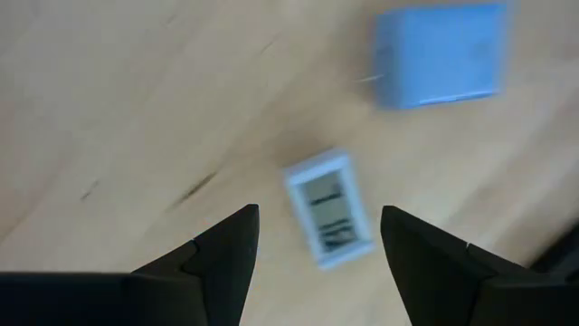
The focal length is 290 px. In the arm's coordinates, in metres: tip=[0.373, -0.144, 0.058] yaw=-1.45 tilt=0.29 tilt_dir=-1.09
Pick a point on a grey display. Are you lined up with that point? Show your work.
Grey display: pixel (329, 208)
Going straight down, the gripper lands at: (285, 178)
Error right in the image ~ 0.022 m
Error up in the image ~ -0.016 m
Image right, in the arm's axes = (cos(yaw), sin(yaw)) = (cos(-1.45), sin(-1.45)) = (0.121, -0.993)
Image up, in the arm's axes = (-sin(yaw), cos(yaw)) = (0.993, 0.121)
Move = error right * image right + error up * image up = 0.022 * (0.121, -0.993) + (-0.016) * (0.993, 0.121) = (-0.013, -0.024) m
Goal = tip + move = (0.373, -0.144) + (-0.013, -0.024) = (0.360, -0.168) m
Length of the move = sqrt((-0.013)**2 + (-0.024)**2) = 0.027 m
Lined up (within 0.02 m)? 0.027 >= 0.02, so no
